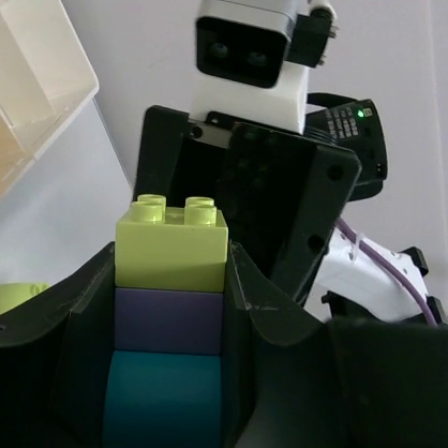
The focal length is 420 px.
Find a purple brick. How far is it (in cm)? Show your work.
Location: (162, 322)
Edge pixels: (166, 352), (169, 291)
Span in the image = sqrt((169 - 166)**2 + (352 - 291)**2) = 61 px
True span ~ 1.8 cm
Distance = focal length * true span / span in the image = 420 * 1.8 / 61 = 12.4 cm
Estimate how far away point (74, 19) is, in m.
0.731
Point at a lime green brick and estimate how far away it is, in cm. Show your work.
Location: (172, 249)
Edge pixels: (115, 240), (227, 246)
Span in the image = sqrt((227 - 115)**2 + (246 - 240)**2) = 112 px
True span ~ 3.1 cm
Distance = focal length * true span / span in the image = 420 * 3.1 / 112 = 11.6 cm
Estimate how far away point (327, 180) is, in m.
0.187
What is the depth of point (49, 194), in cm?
55.8
